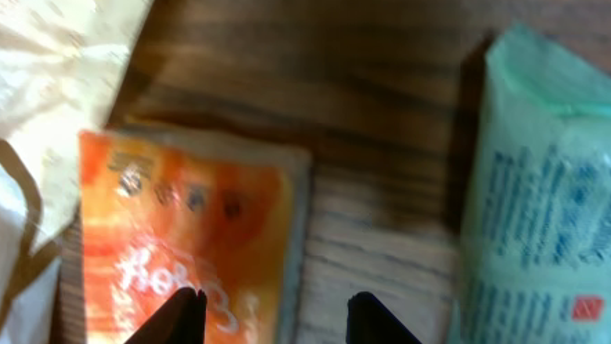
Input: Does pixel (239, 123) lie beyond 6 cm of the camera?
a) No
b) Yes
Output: b
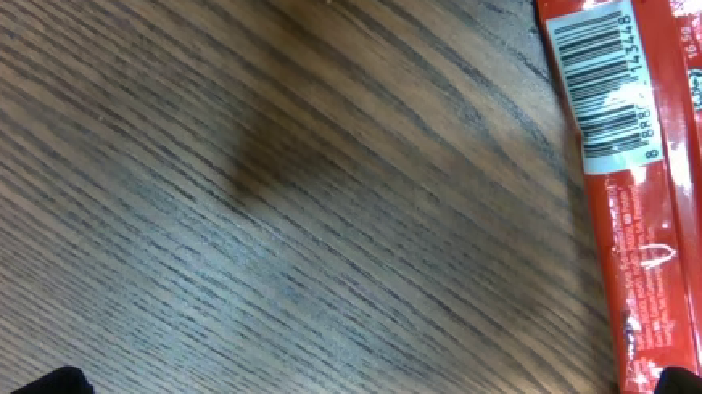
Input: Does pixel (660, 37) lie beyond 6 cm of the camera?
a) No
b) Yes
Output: b
